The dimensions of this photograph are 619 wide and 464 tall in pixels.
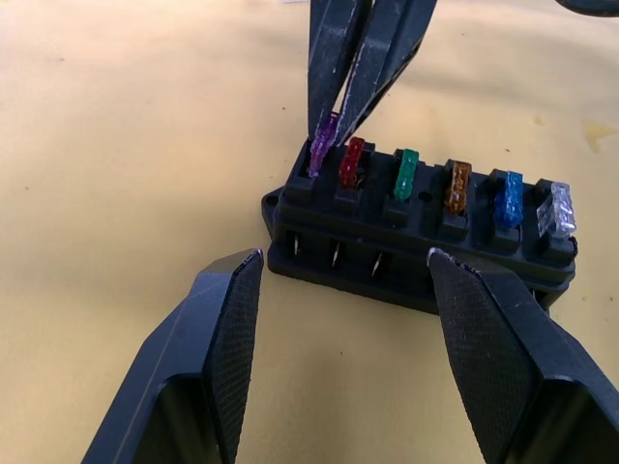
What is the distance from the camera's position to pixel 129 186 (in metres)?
0.15

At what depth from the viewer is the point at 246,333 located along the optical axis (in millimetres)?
81

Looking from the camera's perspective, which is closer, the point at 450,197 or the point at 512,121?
the point at 450,197

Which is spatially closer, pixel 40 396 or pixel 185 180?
pixel 40 396

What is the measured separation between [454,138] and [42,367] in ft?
0.61

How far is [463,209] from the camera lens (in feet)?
0.38

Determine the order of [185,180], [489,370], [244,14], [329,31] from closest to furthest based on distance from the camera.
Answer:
[489,370]
[329,31]
[185,180]
[244,14]

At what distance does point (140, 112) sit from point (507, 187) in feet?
0.53

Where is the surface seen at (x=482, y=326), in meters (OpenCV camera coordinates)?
(0.032, 0.017, 0.071)

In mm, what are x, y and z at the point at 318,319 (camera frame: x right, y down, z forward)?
(3, 29, 128)

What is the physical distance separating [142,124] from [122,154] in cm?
2.0

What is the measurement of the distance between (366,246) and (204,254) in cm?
5.9

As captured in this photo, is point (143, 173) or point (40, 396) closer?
point (40, 396)

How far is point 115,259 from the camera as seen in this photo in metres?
0.13

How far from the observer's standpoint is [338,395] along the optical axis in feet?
0.37

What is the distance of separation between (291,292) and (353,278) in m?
0.02

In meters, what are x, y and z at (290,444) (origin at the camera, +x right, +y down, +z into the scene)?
(-0.005, 0.058, 0.104)

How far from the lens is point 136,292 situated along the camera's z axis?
128 millimetres

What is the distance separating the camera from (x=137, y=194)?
15.2cm

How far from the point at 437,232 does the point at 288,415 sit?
0.226 feet

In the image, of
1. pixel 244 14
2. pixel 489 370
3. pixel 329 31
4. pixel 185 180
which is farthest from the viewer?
pixel 244 14

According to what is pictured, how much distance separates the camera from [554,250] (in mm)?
109

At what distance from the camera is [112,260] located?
0.440ft
